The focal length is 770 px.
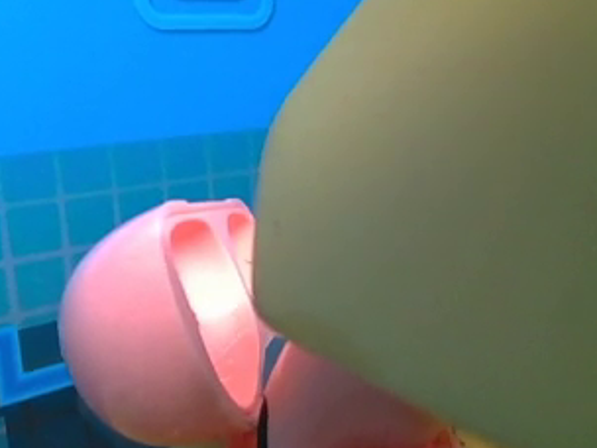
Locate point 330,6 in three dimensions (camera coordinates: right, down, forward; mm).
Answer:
(27, -176, 615)

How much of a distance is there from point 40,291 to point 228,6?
0.240 metres

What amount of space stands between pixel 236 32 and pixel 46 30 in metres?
0.142

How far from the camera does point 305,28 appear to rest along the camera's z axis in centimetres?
60.3

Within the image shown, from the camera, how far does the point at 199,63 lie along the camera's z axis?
0.550 m

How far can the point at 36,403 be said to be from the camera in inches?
19.86

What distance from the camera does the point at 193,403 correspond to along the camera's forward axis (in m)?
0.063

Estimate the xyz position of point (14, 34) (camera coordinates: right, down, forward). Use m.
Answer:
(-0.173, -0.116, 0.470)

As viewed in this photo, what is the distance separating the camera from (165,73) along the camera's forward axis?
53.4 cm

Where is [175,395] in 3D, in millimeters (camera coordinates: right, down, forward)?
(-10, 14, 62)

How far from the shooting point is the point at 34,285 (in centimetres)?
49.5

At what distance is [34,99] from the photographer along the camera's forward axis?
48.2 cm

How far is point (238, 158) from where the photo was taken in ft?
1.899

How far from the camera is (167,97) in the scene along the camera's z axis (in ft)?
1.763

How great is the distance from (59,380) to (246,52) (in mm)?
266
